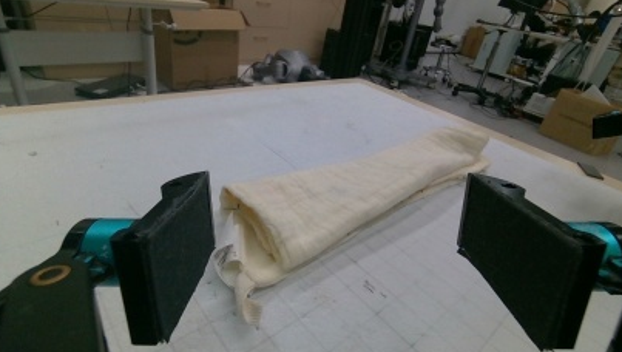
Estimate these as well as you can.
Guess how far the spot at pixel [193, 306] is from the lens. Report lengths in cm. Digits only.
17.7
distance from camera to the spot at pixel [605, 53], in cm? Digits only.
325.3
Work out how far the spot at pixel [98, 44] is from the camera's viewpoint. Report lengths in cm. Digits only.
163.1
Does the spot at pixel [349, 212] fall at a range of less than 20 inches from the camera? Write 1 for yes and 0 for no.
1
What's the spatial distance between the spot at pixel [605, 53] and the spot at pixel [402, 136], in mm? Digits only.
4065
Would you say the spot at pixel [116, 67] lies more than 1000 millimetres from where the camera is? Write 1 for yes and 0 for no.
1
